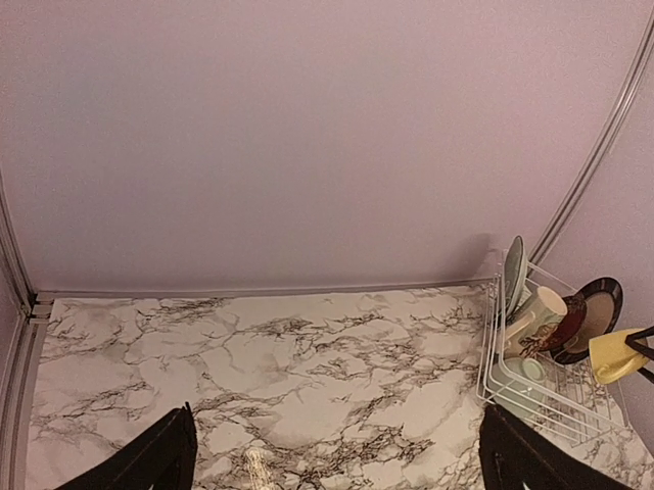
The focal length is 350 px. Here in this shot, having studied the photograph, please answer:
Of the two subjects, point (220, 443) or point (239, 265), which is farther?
point (239, 265)

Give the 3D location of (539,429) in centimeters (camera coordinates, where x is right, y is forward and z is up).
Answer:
(37.4, 49.5, -32.4)

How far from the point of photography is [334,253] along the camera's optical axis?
0.62 metres

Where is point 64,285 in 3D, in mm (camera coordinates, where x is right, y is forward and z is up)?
(-449, 454, -56)

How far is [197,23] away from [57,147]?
0.24m

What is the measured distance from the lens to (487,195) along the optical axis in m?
0.66

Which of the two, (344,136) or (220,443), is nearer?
(220,443)

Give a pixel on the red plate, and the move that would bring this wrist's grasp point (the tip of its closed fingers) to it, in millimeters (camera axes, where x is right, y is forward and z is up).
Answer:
[595, 311], offset (559, 492, -76)

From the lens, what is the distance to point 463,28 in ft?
1.36

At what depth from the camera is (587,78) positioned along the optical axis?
541 millimetres

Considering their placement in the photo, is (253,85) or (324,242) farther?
(324,242)

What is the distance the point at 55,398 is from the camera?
1.042 ft

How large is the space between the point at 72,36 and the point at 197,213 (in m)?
0.30

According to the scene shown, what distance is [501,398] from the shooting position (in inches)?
19.72

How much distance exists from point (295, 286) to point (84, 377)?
39.7 centimetres

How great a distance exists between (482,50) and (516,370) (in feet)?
1.71

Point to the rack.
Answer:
(491, 381)

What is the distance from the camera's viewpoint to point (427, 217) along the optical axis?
25.24 inches

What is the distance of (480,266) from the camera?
2.696 feet
